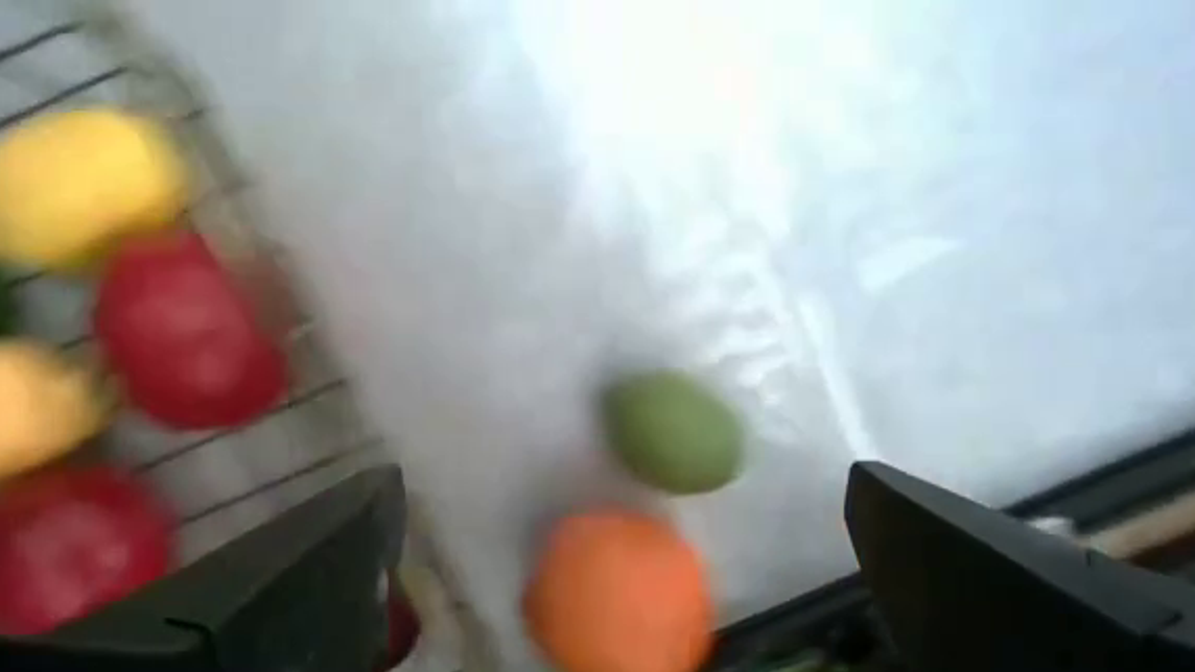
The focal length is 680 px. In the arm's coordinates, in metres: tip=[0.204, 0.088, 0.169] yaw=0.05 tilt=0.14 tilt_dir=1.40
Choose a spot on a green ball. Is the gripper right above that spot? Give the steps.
Green ball: at (673, 430)
Where the gripper would land: (577, 330)
Error right in the image ≈ 0.033 m
Error up in the image ≈ -0.032 m
Image right, in the arm's axes = (cos(yaw), sin(yaw)) = (cos(0.05), sin(0.05)) = (0.999, 0.050)
Image up, in the arm's axes = (-sin(yaw), cos(yaw)) = (-0.050, 0.999)
Move = error right × image right + error up × image up = 0.033 × (0.999, 0.050) + (-0.032) × (-0.050, 0.999) = (0.035, -0.030) m
Goal = tip + move = (0.204, 0.088) + (0.035, -0.030) = (0.239, 0.058) m
Distance to move = √(0.035² + (-0.030)²) = 0.046 m
Lined up (within 0.02 m)? 0.046 ≥ 0.02, so no
